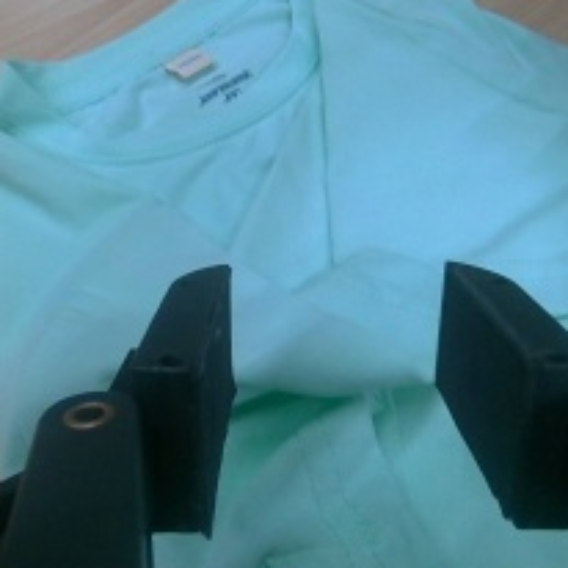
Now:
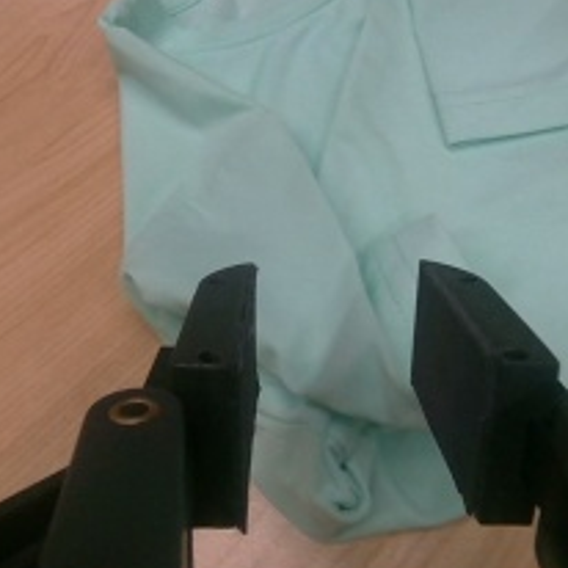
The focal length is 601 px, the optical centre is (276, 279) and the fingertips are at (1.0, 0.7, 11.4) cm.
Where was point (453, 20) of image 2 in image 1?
[367, 178]
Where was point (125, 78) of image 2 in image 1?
out of view
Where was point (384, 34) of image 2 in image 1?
[293, 181]
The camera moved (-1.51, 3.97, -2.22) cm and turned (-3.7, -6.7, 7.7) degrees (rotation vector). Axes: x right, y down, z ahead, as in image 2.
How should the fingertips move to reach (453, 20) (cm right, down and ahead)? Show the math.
Match in image 1: (367, 178)
Lens distortion: small
Corrected for the turn = (367, 178) rotated by (3.7, 6.7, -7.7) degrees = (424, 118)
Parallax in y = 118 - 20 = 98 px
Pixels from centre = 118 - 279 = -161 px
Depth = (focal length · move down - pixels from centre · move ahead) / parallax = (601 · 3.97 - (-161) · (-2.22)) / 98 = (2385.97 - 357.42) / 98 = 2028.55 / 98 = 20.7 cm
Right of the camera = (x - centre x) · depth / focal length = (453 - 276) · 20.7 / 601 = 6.1 cm
Down from the camera = (y - centre y) · depth / focal length = (20 - 279) · 20.7 / 601 = -8.9 cm
From the fingertips = (right, down, depth) - fingertips = (6.1, -8.9, 20.7) - (1.0, 0.7, 11.4) = (5.1, -9.6, 9.3) cm
If I closed now, would that point be between the fingertips? no
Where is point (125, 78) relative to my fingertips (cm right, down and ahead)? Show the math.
Match in image 1: out of view, so can't triangulate
Estimated depth ≈ 21.1 cm
Right of the camera = (x - centre x) · depth / focal length = (125 - 276) · 21.1 / 601 = -5.3 cm
Down from the camera = (y - centre y) · depth / focal length = (78 - 279) · 21.1 / 601 = -7.1 cm
From the fingertips = (right, down, depth) - fingertips = (-5.3, -7.1, 21.1) - (1.0, 0.7, 11.4) = (-6.3, -7.8, 9.7) cm
If I closed now, would that point be between the fingertips? no
